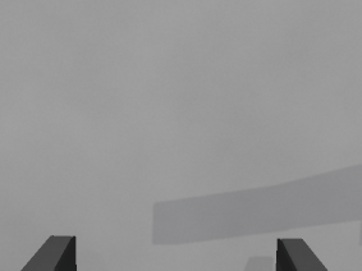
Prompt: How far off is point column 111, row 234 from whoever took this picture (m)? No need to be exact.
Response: 0.17

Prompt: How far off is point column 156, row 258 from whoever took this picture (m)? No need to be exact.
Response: 0.17

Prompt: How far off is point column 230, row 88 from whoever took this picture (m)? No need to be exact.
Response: 0.16

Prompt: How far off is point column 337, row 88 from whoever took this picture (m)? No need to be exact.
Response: 0.16

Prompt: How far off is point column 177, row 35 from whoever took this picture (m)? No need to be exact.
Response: 0.16

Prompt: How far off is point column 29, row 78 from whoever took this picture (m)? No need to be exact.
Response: 0.16

